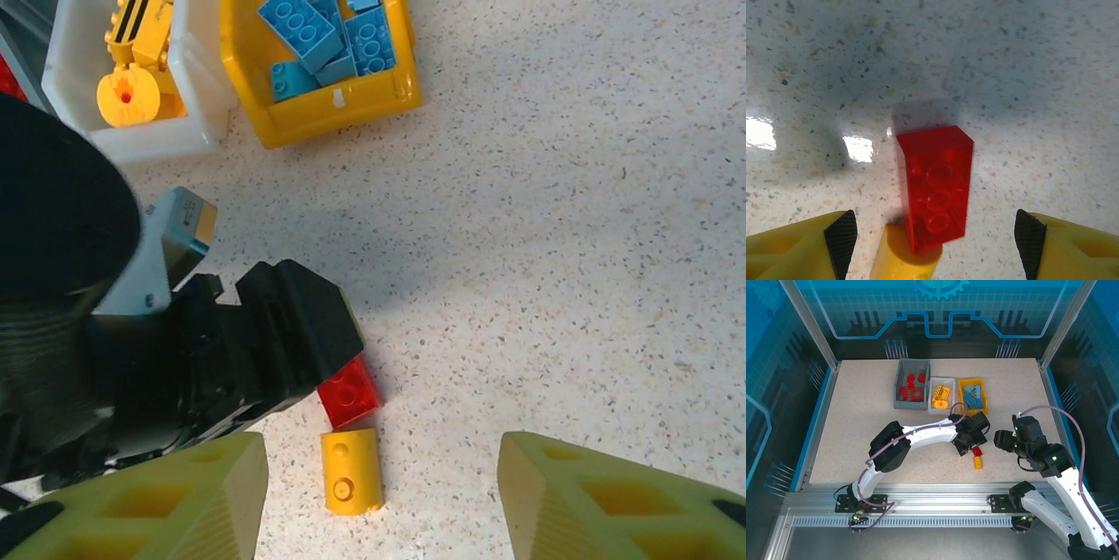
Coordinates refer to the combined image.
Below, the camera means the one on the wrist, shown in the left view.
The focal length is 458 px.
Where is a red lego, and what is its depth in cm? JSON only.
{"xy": [351, 393], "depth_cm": 28.3}
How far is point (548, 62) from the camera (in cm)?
32.2
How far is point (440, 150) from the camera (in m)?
0.328
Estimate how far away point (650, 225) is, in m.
0.280
